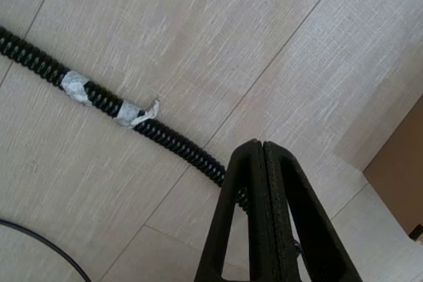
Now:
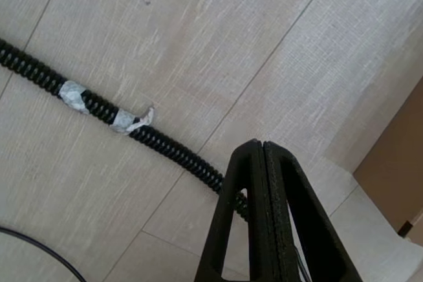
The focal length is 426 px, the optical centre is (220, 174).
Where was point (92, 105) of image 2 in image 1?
[95, 97]
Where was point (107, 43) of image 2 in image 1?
[112, 31]
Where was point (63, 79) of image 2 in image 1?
[65, 69]
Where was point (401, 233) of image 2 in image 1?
[412, 235]
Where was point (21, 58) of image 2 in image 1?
[21, 47]
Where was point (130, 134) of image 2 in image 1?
[135, 128]
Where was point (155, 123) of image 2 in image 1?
[160, 116]
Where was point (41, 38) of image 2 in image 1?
[43, 25]
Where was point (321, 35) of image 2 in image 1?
[335, 28]
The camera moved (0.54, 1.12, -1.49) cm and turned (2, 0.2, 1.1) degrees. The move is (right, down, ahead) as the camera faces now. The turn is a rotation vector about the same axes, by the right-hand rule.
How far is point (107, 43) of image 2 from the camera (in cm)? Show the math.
Same point in image 1: (112, 31)
Lens distortion: small
With the camera's turn undone = (112, 31) rotated by (-2, -0.2, -1.1) degrees = (109, 49)
Shift in y = 49 - 43 = 6 px, too small to triangulate
Depth ≈ 40.4 cm
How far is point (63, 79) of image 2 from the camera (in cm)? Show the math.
Same point in image 1: (65, 69)
Lens distortion: small
With the camera's turn undone = (65, 69) rotated by (-2, -0.2, -1.1) degrees = (63, 87)
Shift in y = 87 - 79 = 8 px, too small to triangulate
Depth ≈ 40.3 cm
